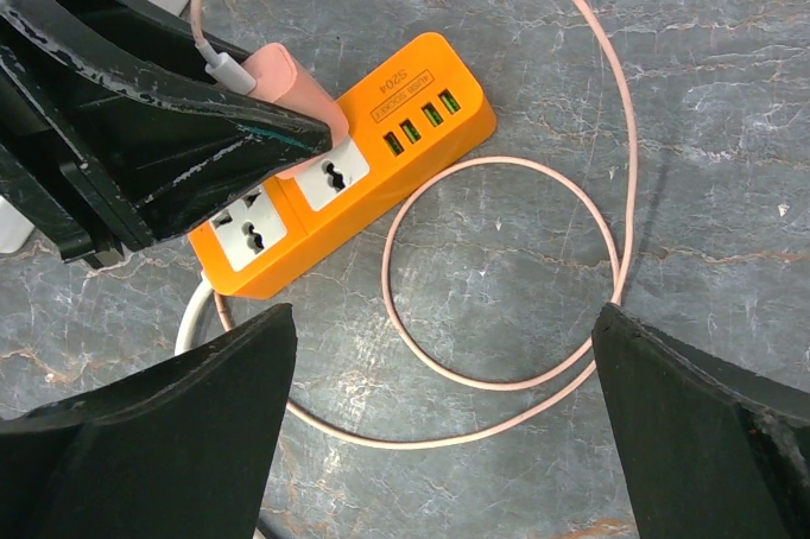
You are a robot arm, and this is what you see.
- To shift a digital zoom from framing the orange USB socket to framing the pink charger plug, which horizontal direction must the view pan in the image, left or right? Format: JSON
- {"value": "left"}
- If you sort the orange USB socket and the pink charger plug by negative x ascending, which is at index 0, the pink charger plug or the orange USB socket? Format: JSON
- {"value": "the orange USB socket"}
